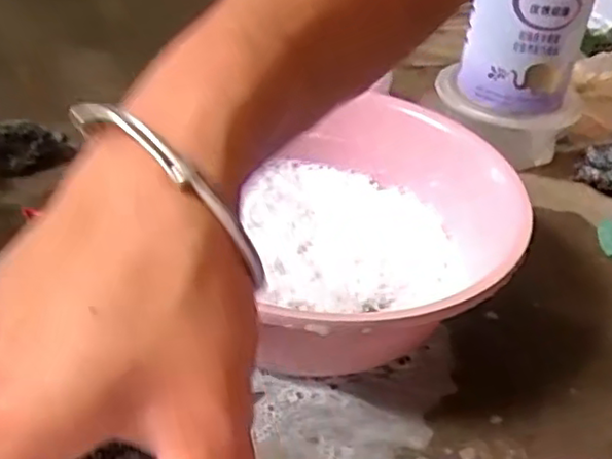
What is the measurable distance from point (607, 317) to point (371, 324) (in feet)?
1.059

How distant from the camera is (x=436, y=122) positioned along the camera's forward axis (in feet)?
2.323

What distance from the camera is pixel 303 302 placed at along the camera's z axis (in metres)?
0.578

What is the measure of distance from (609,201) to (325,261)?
421mm

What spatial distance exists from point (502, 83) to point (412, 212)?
0.217 m

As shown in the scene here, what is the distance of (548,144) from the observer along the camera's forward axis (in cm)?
91.3

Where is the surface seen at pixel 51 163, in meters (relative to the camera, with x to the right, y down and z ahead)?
(-0.294, -0.077, 0.820)

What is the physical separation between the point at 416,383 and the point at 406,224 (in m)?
0.170

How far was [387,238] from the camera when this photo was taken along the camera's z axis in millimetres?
667

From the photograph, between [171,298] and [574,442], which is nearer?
[171,298]

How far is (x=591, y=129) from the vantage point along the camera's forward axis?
0.923 metres

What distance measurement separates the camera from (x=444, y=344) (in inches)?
24.75

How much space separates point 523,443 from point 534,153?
46.2 centimetres

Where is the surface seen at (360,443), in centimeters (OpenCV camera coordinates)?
(4.1, 16.1, 53.9)

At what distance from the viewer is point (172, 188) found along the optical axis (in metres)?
0.166

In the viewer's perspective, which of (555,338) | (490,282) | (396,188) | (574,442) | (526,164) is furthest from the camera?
(526,164)

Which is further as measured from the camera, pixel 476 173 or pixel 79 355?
pixel 476 173

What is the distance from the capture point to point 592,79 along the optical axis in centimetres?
95.2

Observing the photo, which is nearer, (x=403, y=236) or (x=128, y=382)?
(x=128, y=382)

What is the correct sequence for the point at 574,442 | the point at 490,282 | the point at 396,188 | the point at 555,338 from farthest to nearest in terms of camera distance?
1. the point at 396,188
2. the point at 555,338
3. the point at 574,442
4. the point at 490,282

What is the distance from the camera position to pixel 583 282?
0.721 meters

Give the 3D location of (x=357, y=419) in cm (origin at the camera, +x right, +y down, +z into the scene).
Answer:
(4.0, 14.8, 55.9)
